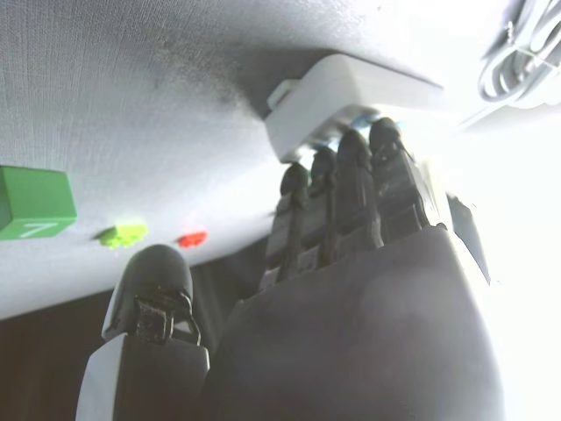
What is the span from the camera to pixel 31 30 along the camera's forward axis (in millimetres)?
89

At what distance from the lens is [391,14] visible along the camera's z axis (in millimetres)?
153

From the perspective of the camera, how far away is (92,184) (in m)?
0.19

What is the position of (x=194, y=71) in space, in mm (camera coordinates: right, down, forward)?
(-50, -72, 136)

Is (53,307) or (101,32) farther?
(53,307)

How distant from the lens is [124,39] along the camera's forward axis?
4.17 inches

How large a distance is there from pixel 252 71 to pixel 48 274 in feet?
1.18

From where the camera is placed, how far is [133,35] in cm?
10.6

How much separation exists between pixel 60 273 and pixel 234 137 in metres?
0.31

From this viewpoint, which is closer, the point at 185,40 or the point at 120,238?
the point at 185,40

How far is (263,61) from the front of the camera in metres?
0.15

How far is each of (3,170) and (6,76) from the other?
0.204 feet

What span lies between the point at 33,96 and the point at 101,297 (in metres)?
0.58

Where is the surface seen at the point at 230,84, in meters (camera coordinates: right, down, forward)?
(-0.038, -0.075, 0.155)

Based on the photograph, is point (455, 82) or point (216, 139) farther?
point (455, 82)

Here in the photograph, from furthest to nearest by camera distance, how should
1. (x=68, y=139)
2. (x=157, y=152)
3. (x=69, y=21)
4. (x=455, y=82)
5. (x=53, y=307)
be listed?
(x=53, y=307) → (x=455, y=82) → (x=157, y=152) → (x=68, y=139) → (x=69, y=21)

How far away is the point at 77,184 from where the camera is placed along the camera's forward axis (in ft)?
0.60

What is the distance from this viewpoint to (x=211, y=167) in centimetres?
24.2

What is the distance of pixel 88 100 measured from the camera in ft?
0.41

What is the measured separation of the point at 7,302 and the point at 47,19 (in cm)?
46.6

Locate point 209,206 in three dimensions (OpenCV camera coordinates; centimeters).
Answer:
(-10.8, -2.1, 34.5)

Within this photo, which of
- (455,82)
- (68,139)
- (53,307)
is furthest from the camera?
(53,307)

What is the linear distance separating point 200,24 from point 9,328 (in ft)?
2.11
